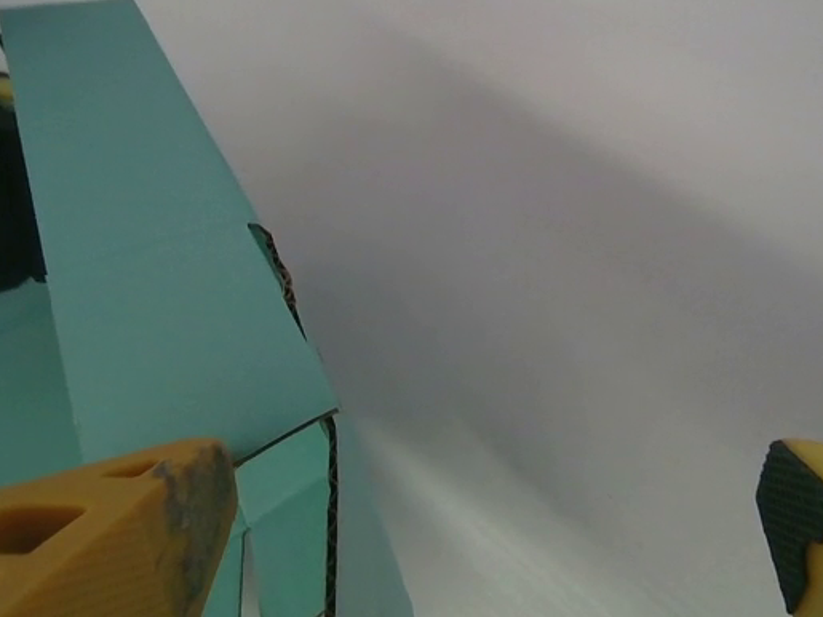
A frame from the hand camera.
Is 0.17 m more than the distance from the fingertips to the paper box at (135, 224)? Yes
